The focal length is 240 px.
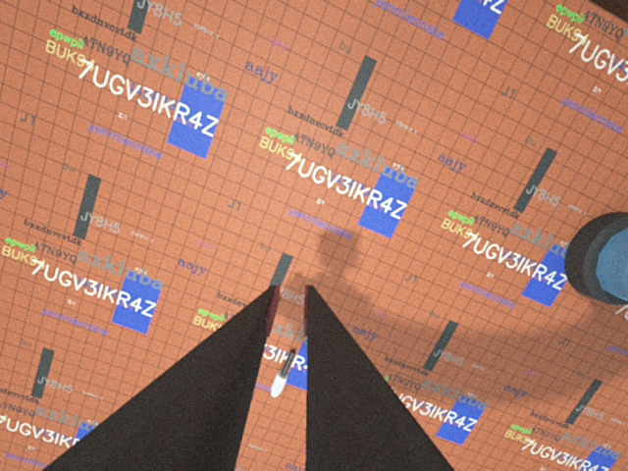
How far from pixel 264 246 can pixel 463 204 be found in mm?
195

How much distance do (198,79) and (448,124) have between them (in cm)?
22.2

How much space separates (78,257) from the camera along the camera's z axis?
0.230 meters

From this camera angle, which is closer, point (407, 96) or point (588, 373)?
point (407, 96)

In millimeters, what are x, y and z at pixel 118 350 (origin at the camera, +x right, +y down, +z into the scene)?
(-202, 119, 248)

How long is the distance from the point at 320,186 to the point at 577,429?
40.9cm

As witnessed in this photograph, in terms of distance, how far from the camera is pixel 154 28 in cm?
19.7

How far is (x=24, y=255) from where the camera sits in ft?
0.749

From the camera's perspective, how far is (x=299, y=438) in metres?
0.273

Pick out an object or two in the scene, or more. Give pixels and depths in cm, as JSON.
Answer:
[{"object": "plug", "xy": [282, 375], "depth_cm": 24.8}]

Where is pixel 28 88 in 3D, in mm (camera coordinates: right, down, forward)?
(-240, -124, 203)

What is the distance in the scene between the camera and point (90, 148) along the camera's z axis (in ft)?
0.698

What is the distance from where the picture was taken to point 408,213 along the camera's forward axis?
230mm

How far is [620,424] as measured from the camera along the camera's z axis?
0.922ft

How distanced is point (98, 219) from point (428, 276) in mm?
320

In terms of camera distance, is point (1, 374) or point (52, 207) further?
point (1, 374)

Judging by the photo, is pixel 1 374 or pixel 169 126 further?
pixel 1 374

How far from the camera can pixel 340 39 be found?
0.202m
